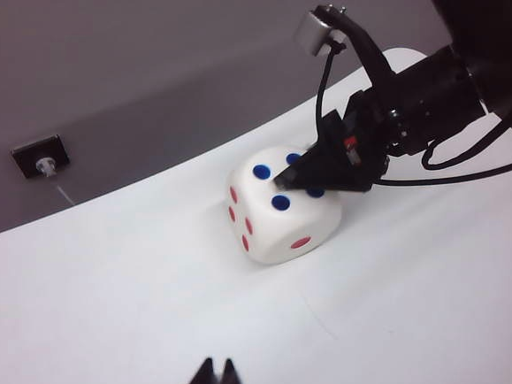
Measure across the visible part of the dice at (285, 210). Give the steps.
Real size ≈ 11.1 cm
Opposite edges: (256, 152), (306, 252)
Apparent size = sqrt((306 - 256)^2 + (252 - 152)^2) = 112 px
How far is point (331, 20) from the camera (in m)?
0.279
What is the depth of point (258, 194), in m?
0.341
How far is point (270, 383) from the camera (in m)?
0.339
